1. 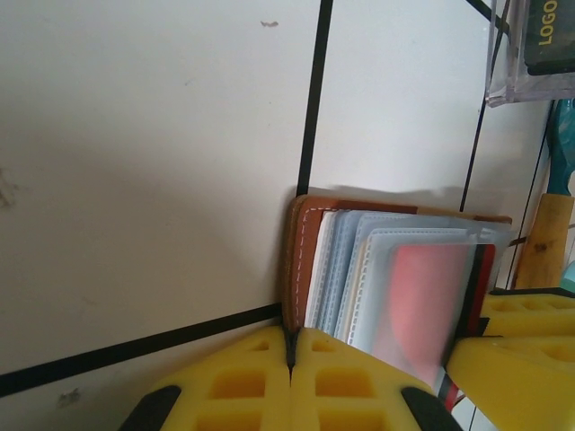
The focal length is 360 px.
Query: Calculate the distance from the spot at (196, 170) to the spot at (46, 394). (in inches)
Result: 1.8
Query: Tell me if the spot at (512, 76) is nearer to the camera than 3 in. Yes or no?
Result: no
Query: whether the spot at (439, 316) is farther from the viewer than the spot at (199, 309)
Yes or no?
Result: yes
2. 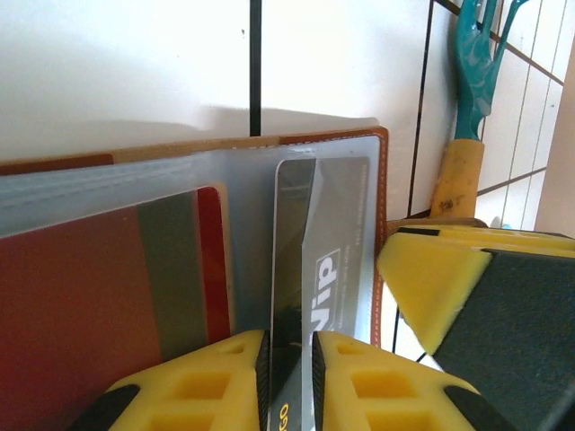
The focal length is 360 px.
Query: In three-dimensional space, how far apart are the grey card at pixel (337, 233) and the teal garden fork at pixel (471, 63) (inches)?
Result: 5.0
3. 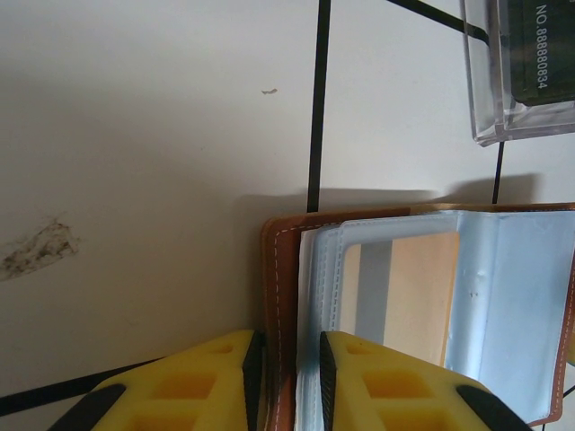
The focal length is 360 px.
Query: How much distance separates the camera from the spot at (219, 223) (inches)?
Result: 3.4
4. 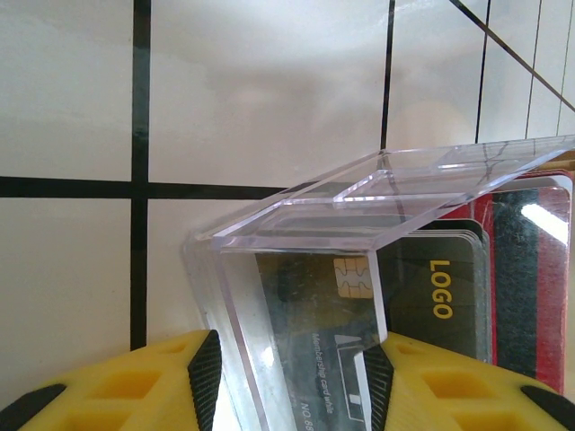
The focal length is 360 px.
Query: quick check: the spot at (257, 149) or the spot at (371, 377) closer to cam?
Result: spot at (371, 377)
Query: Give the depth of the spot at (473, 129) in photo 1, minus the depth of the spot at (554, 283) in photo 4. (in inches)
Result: 2.0
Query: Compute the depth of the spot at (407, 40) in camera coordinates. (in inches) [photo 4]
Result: 6.0
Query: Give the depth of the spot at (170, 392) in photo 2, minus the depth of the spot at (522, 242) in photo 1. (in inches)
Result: -6.7
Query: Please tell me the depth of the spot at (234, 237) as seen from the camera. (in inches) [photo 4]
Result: 3.8
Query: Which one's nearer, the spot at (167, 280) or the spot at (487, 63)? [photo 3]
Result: spot at (167, 280)
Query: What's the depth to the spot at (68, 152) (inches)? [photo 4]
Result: 2.9
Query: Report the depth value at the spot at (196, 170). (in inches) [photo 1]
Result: 2.7
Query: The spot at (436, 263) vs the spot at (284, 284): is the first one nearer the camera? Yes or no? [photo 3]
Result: no
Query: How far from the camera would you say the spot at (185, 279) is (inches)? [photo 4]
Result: 3.7
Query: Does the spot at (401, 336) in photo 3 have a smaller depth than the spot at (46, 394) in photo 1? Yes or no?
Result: no
